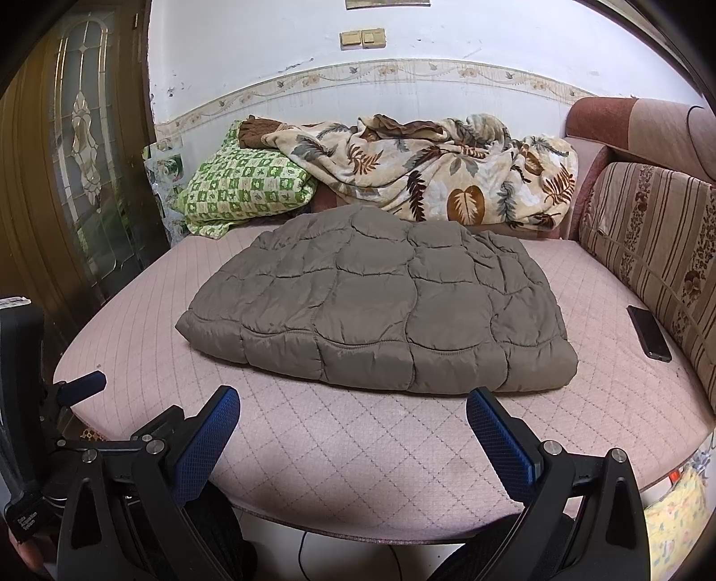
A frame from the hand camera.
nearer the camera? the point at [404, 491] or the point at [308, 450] the point at [404, 491]
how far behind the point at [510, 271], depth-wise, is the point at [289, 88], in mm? 467 mm
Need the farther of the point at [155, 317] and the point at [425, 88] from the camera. the point at [425, 88]
